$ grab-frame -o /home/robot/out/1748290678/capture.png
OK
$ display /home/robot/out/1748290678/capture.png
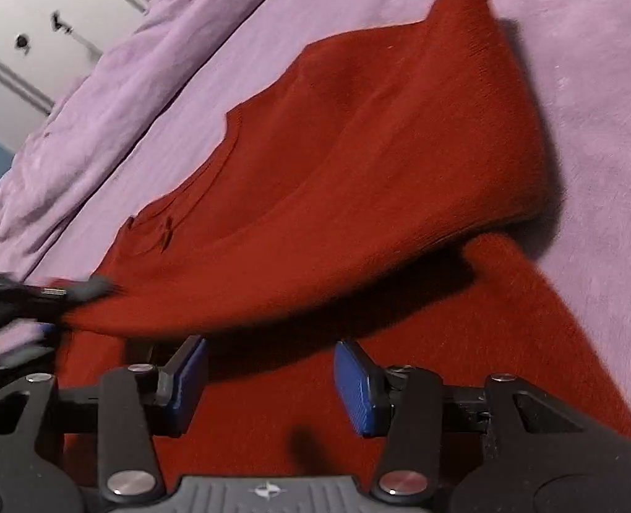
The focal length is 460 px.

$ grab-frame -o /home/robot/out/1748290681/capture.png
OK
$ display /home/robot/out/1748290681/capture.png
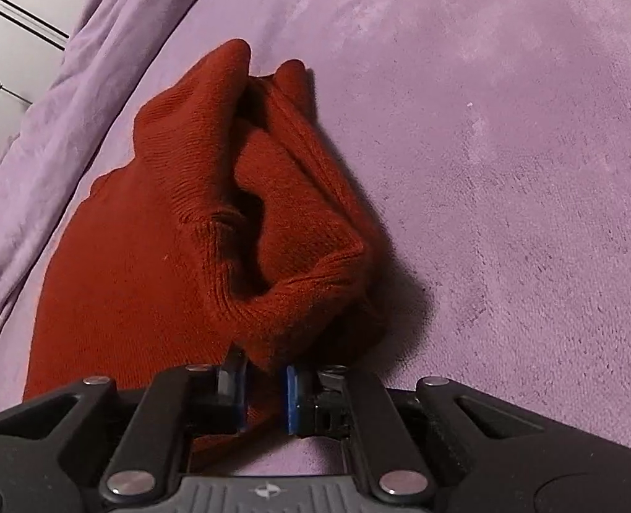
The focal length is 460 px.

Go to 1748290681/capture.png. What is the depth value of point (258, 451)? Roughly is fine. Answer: 0.16 m
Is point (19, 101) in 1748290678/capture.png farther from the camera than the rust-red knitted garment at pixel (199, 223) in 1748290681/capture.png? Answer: Yes
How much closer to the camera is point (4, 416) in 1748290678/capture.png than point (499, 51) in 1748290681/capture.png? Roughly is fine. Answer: 0.09 m
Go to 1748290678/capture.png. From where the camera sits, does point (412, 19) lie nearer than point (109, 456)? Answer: No
